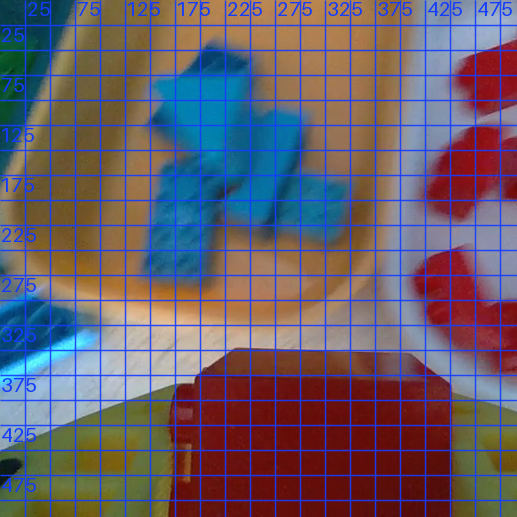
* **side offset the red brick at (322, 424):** right by 2 millimetres
